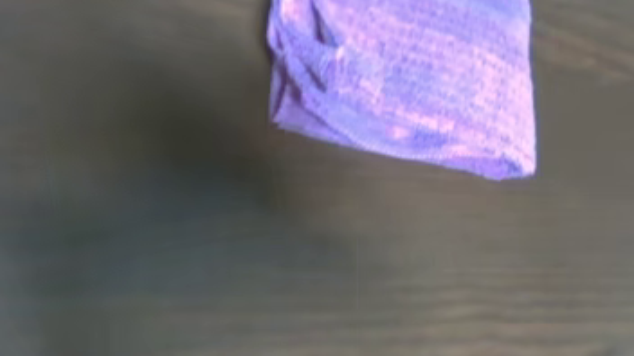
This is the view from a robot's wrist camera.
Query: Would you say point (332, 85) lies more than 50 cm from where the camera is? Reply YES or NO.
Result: NO
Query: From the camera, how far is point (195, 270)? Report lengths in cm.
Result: ~24.4 cm
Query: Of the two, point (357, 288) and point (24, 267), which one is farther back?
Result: Point (357, 288)
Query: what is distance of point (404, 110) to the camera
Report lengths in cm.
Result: ~25.8 cm
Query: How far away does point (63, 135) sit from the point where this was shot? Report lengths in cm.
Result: ~24.3 cm
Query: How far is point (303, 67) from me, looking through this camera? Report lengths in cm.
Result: ~25.0 cm
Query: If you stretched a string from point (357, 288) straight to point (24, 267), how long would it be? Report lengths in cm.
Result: ~13.3 cm
